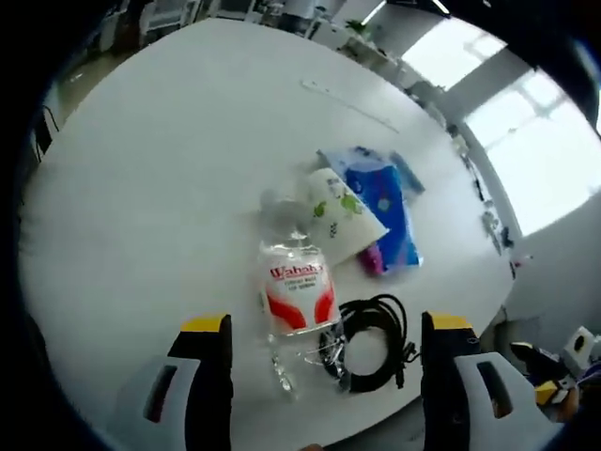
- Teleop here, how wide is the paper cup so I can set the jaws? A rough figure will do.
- 5 cm
